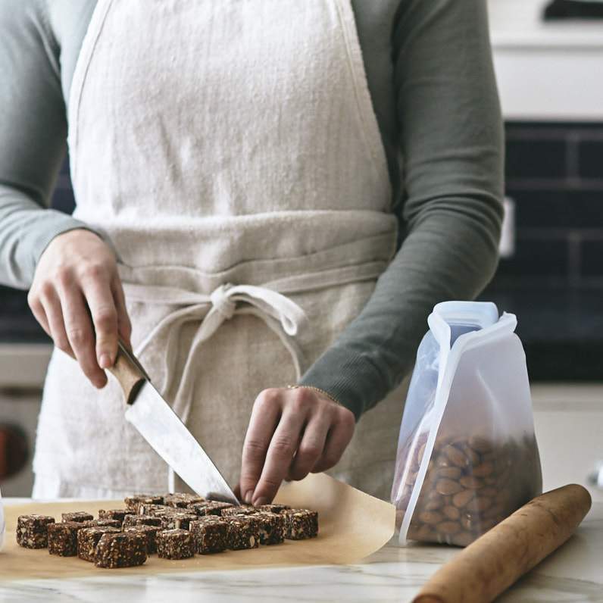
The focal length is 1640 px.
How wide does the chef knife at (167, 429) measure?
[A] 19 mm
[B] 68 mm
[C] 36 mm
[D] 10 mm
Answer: [C]
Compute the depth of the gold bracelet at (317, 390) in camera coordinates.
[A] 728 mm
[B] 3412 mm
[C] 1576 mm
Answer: [C]
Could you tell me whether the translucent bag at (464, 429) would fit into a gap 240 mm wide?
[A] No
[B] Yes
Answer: [B]
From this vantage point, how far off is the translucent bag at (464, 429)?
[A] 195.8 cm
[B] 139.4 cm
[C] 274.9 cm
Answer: [B]
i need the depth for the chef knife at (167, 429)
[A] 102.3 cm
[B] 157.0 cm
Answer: [B]
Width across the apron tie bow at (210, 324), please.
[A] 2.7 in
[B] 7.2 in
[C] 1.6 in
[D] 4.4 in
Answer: [B]
